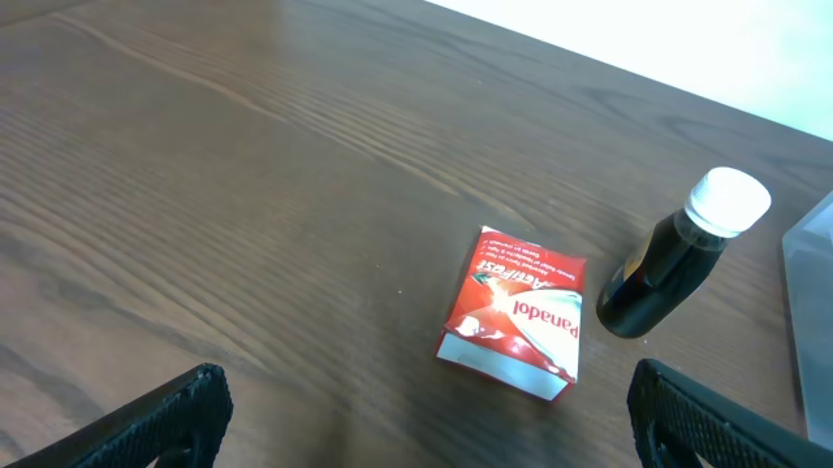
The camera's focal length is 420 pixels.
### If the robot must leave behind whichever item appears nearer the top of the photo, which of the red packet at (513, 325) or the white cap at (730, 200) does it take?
the red packet

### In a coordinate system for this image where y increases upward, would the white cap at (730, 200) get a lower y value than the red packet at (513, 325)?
no

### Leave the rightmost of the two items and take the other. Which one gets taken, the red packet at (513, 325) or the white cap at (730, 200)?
the red packet

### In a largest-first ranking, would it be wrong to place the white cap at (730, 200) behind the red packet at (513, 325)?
no

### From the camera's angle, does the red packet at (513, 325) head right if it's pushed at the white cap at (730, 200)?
yes

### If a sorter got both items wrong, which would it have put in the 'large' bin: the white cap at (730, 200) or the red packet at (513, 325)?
the white cap

